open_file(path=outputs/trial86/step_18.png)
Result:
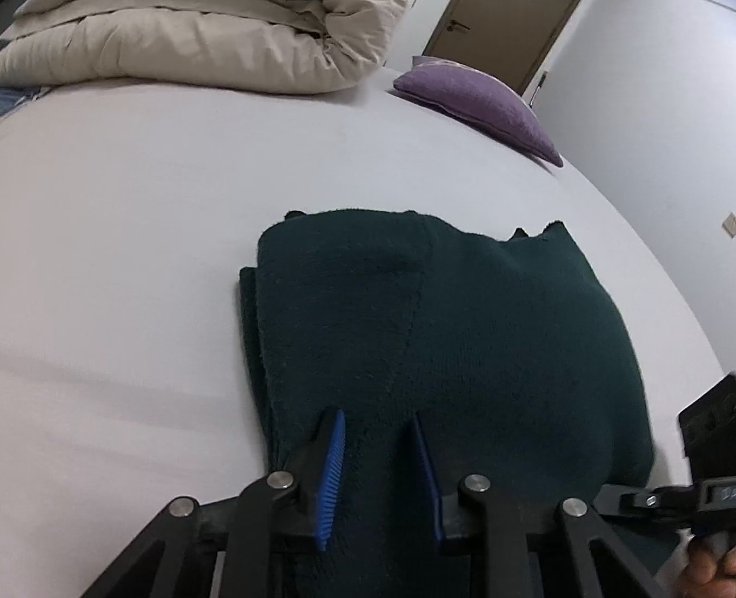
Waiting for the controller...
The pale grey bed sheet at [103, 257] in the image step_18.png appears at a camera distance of 13.4 centimeters.
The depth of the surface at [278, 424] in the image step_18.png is 10.8 centimeters.
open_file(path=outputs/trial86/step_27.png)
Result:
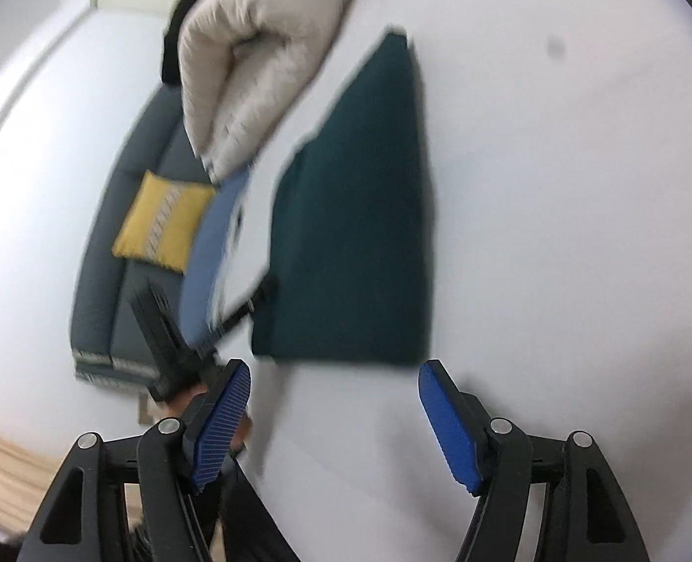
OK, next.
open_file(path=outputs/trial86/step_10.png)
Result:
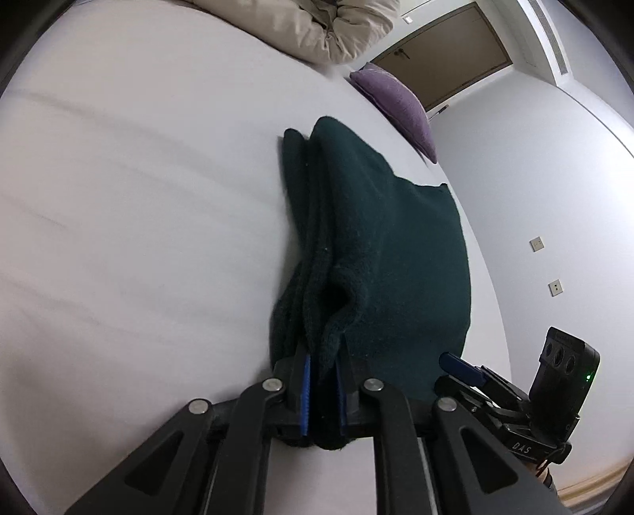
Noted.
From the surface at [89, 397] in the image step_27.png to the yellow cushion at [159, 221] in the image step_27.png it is 123.4 centimeters.
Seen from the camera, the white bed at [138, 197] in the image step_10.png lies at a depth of 8.4 centimeters.
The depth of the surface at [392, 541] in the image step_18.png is 9.5 centimeters.
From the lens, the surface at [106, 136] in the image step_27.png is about 151.0 centimeters away.
